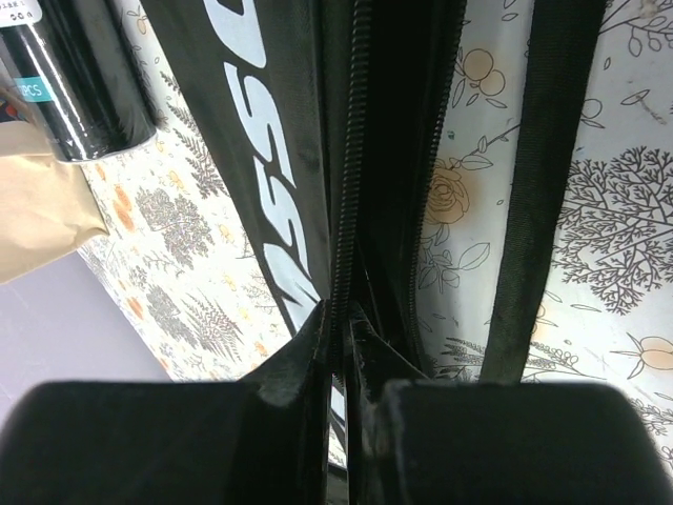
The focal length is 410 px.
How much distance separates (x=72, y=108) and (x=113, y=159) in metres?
0.158

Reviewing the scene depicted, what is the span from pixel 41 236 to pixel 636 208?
22.17 inches

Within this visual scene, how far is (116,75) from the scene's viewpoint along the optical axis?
0.824 feet

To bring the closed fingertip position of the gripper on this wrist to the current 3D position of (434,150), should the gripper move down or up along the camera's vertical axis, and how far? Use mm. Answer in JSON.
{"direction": "up", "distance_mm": 57}

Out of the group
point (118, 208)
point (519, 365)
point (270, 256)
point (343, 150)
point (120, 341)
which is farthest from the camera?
point (120, 341)

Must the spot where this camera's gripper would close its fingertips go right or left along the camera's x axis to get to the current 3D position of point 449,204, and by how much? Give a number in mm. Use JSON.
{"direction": "right", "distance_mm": 46}

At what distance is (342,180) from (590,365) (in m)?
0.128

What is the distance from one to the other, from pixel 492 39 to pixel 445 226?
73 mm

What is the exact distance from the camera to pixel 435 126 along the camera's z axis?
0.464 feet

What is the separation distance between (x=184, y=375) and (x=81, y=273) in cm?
29.9

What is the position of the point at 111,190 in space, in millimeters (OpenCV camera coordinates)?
(-244, -70, 436)

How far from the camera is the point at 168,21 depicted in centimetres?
21.2

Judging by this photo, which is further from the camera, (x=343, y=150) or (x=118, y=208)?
(x=118, y=208)

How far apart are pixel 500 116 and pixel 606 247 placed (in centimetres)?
5.6

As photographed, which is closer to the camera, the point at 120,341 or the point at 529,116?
the point at 529,116

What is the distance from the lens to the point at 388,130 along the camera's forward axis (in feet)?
0.470

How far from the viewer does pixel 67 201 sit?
0.471 meters

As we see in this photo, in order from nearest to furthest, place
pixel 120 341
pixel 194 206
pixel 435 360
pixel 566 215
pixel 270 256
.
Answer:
1. pixel 566 215
2. pixel 435 360
3. pixel 270 256
4. pixel 194 206
5. pixel 120 341

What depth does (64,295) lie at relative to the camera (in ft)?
2.502

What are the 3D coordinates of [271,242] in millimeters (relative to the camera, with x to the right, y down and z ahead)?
(-42, -9, 251)

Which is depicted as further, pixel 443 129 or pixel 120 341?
pixel 120 341

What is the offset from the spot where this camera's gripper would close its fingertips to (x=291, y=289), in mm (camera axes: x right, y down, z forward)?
(-29, 1, 112)

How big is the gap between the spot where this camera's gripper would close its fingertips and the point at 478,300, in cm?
7.3

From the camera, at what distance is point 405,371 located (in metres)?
0.082

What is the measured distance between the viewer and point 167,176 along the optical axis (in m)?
0.328

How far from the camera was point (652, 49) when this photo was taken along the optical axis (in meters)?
0.103

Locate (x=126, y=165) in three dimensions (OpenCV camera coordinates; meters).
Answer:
(-0.195, -0.083, 0.373)
